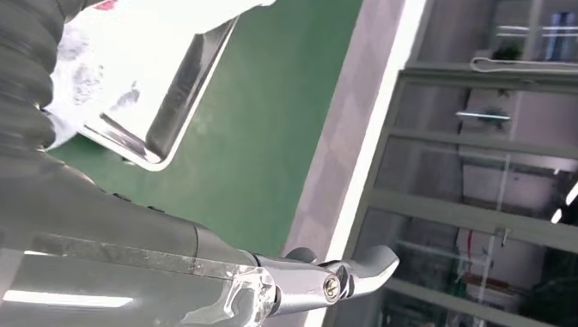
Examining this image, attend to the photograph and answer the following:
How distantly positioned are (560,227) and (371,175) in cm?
121.3

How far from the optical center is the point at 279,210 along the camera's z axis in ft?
2.056

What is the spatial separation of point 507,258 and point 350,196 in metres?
1.053

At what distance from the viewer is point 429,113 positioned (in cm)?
285.1

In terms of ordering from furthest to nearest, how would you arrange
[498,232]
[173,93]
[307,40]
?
1. [498,232]
2. [307,40]
3. [173,93]

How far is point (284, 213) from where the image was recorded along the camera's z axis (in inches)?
25.19

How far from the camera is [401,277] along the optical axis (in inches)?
97.00

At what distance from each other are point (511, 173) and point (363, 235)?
43.12 inches

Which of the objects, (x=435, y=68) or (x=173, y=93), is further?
(x=435, y=68)

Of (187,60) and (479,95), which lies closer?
(187,60)

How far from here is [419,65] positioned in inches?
113.68

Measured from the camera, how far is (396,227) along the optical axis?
260.1 centimetres

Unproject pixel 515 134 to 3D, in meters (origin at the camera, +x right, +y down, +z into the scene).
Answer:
(1.586, -0.204, 2.522)

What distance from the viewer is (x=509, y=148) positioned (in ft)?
8.153

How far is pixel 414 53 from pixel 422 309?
199.4 cm

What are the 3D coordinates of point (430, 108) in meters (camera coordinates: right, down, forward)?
(1.109, -0.428, 2.862)

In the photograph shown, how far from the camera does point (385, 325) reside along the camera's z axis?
2402 millimetres

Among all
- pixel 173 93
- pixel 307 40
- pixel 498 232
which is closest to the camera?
pixel 173 93

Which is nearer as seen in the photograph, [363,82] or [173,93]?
[173,93]

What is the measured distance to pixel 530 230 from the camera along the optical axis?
2.200 metres

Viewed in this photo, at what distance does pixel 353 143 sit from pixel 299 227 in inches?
28.62

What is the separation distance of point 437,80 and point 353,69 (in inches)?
36.05

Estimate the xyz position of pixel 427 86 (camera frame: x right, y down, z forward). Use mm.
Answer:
(1107, -616, 2934)
